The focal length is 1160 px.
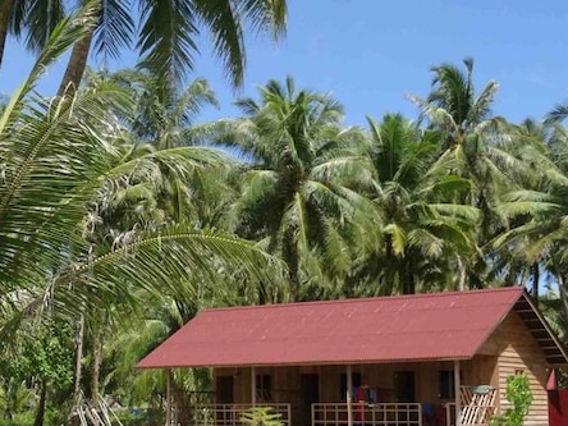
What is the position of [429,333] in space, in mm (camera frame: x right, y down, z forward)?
(3511, 2926, 29198)

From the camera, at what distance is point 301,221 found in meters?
36.8

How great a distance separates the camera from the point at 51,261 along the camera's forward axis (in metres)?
11.7

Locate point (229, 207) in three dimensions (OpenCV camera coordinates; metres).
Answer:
(-1.89, -0.18, 40.10)

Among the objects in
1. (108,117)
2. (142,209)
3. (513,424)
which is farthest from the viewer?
(142,209)

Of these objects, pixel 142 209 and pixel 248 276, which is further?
pixel 142 209

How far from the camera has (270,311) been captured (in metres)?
34.2

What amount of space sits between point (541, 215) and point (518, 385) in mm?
13945

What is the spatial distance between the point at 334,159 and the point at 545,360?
953 centimetres

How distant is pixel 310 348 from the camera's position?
30.7 m

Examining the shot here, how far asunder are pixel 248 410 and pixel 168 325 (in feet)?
45.8

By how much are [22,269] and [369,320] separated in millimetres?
20470

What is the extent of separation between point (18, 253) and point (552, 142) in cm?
3592

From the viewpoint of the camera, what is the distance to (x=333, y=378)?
33.3 m

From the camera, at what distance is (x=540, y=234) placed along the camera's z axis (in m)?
40.8

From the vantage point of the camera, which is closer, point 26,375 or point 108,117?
point 108,117

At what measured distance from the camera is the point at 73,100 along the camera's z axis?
11303mm

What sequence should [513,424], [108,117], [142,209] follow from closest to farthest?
[108,117]
[513,424]
[142,209]

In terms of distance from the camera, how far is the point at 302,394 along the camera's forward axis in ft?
111

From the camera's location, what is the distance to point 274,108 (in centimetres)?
3876

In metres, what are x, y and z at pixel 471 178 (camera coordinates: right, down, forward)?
(6.75, -1.28, 43.13)

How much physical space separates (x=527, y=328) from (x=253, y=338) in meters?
7.34

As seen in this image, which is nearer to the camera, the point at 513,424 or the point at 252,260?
the point at 252,260
